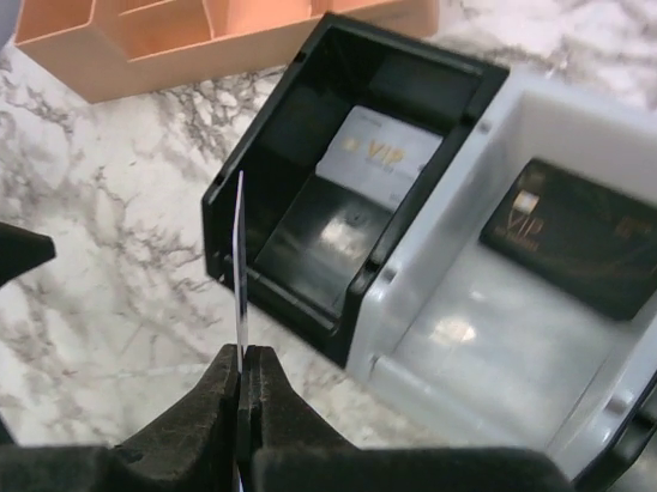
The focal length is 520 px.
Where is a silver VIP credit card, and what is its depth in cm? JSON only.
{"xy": [378, 155], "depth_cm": 36.0}
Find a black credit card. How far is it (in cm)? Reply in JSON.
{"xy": [597, 240], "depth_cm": 27.9}
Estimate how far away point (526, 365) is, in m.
0.296
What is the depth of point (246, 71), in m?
0.430
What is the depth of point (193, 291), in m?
0.400
